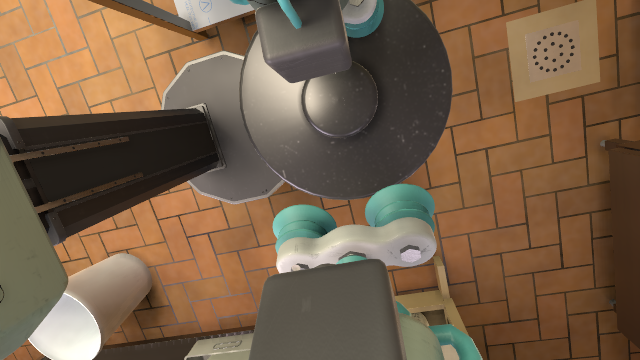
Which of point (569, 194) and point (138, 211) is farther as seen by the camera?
point (138, 211)

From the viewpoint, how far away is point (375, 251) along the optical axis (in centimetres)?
12.9

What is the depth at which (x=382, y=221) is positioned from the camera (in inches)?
5.25

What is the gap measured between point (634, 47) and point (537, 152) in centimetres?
47.3

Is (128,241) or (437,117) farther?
(128,241)

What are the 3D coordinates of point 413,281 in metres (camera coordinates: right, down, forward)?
(0.448, 0.486, 1.473)

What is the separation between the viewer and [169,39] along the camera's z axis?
133.3cm

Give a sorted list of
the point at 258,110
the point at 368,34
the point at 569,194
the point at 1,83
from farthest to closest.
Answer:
the point at 1,83 > the point at 569,194 > the point at 258,110 > the point at 368,34

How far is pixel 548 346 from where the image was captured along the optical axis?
1468 mm

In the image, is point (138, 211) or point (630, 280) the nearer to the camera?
point (630, 280)

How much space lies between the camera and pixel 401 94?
0.665 feet

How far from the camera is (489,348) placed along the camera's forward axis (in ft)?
4.958

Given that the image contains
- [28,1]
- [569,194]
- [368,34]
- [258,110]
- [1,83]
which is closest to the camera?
[368,34]

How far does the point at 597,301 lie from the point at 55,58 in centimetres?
270.9

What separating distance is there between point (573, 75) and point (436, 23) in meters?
0.555

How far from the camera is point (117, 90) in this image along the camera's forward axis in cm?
142.3

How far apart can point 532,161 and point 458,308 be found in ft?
2.478

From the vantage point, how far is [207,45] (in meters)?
1.319

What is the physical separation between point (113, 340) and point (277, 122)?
222.8 cm

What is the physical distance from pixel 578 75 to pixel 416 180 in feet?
2.330

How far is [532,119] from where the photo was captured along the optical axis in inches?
48.33

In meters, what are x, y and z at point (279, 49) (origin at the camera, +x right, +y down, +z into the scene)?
(-0.015, -0.048, 0.114)

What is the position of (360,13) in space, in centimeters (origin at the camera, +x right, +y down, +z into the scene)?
(2.3, -9.3, 17.2)
